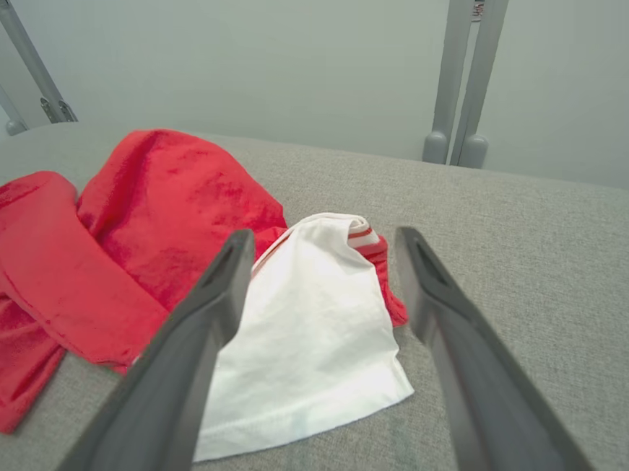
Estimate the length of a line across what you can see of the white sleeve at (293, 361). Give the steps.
True span ≈ 9.9 cm
Edges: (264, 252), (313, 435)
Span in the image = √((313 - 264)² + (435 - 252)²) = 189 px
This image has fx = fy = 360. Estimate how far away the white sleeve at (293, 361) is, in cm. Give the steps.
Distance from the camera = focal length · true span / span in the image = 360 · 9.9 / 189 = 18.9 cm
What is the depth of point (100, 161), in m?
0.414
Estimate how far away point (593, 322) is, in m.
0.215
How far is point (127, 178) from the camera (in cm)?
25.5
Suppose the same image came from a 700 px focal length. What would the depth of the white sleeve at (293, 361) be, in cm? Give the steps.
Distance from the camera = focal length · true span / span in the image = 700 · 9.9 / 189 = 36.7 cm
